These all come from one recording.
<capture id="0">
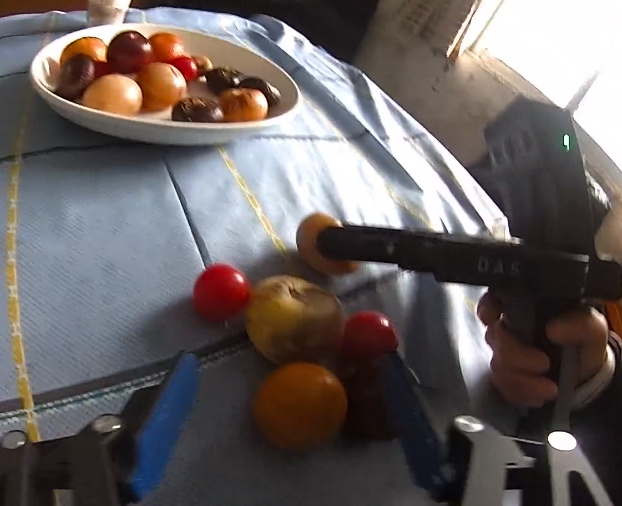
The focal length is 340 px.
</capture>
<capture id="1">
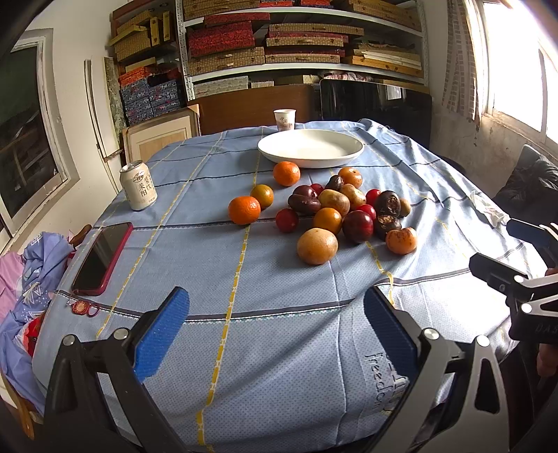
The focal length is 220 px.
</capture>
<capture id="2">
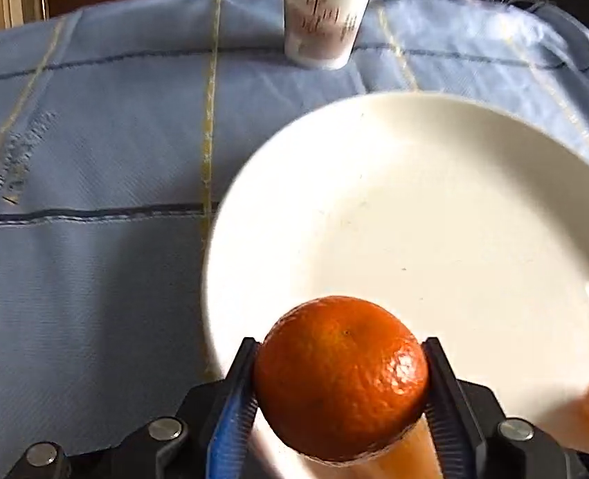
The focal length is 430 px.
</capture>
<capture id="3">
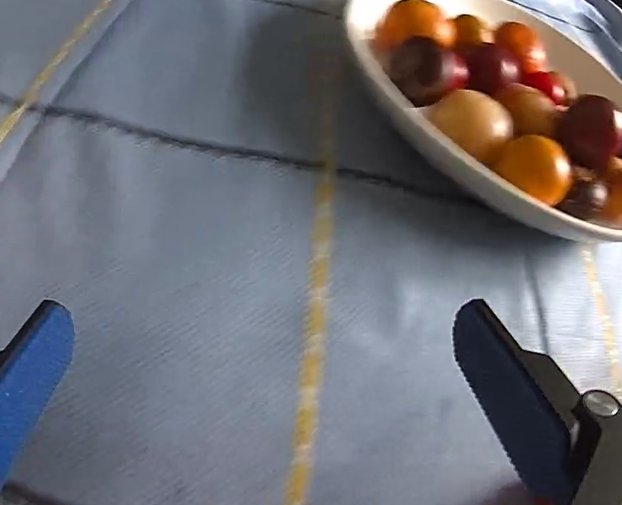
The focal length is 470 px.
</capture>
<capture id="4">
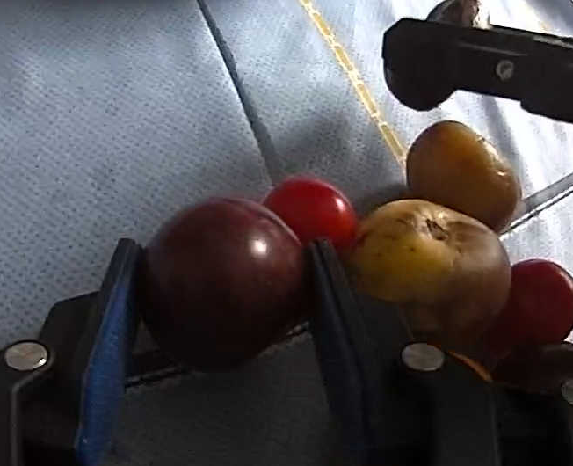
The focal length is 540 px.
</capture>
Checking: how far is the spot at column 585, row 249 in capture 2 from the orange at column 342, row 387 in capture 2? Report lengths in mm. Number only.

216

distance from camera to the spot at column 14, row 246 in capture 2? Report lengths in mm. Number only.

202

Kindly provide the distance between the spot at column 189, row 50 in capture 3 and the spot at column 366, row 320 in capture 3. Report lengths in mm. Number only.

187

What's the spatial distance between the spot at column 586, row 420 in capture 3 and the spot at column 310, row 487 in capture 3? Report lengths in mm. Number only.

98

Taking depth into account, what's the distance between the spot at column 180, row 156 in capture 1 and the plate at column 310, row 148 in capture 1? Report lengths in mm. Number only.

402

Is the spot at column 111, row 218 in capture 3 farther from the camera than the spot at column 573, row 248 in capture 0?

yes

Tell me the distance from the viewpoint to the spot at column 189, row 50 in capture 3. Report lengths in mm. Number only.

253

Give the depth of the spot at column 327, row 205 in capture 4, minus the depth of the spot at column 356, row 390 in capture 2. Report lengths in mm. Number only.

56

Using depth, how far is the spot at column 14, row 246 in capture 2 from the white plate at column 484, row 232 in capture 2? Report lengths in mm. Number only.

266

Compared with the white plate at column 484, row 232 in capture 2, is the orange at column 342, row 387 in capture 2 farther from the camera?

no

